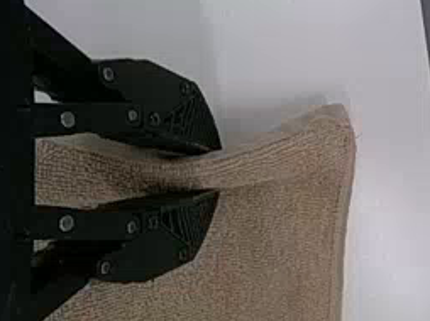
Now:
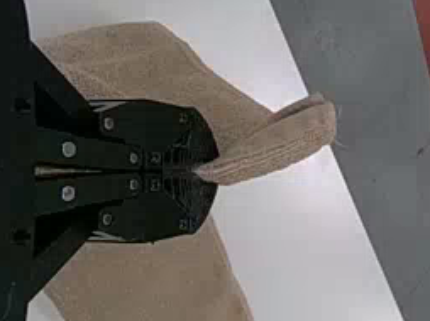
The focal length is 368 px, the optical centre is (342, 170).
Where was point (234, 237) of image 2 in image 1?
out of view
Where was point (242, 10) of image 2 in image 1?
[423, 295]
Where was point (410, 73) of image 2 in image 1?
out of view
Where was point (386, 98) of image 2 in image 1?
out of view
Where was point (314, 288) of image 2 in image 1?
out of view
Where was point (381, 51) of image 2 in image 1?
out of view
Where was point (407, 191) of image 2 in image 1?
out of view
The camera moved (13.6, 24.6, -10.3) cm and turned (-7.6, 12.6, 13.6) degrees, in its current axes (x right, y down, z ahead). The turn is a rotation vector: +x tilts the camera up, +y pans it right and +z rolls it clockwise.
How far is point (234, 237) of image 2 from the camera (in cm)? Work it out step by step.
In image 1: out of view, so can't triangulate
Estimated depth ≈ 46.9 cm
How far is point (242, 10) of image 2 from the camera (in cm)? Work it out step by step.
In image 1: (423, 295)
Lens distortion: small
Corrected for the turn = (423, 295) rotated by (7.6, -12.6, -13.6) degrees = (360, 228)
Shift in y = 228 - 10 = 218 px
Pixels from centre = 228 - 170 = 58 px
Depth = (focal length * move down - pixels from centre * move ahead) / shift = (368 * 24.6 - 58 * (-10.3)) / 218 = (9052.8 - (-597.4)) / 218 = 9650.2 / 218 = 44.3 cm
